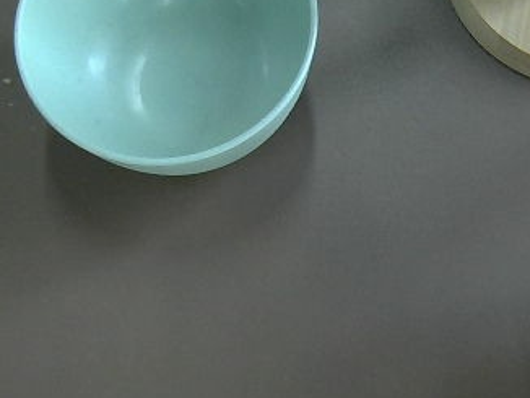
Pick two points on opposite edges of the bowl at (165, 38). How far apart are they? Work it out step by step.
Real size ≈ 13.2 cm
Edge pixels: (15, 49), (312, 49)
Apparent size = 312 - 15 = 297 px
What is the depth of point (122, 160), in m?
0.320
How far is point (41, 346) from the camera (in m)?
0.365
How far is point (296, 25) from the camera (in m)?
0.346
